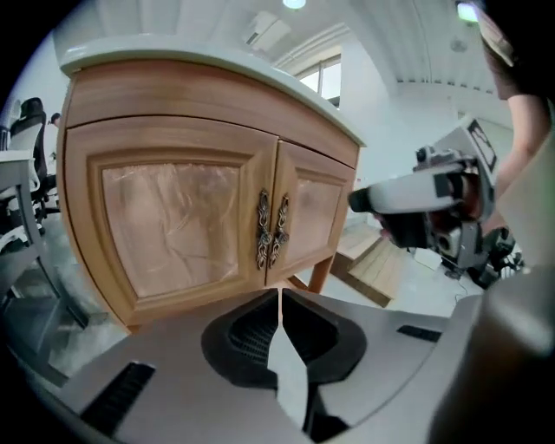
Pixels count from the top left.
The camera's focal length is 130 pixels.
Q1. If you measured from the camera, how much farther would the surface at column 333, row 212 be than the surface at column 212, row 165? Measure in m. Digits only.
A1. 0.21

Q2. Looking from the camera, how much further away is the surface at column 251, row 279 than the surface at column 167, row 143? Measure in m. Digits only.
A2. 0.14

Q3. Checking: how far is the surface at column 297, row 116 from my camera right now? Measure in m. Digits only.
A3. 0.18

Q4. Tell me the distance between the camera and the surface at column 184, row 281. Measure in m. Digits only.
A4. 0.16

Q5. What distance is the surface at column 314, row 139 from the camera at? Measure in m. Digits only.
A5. 0.22

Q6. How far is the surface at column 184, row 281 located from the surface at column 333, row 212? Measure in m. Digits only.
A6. 0.37

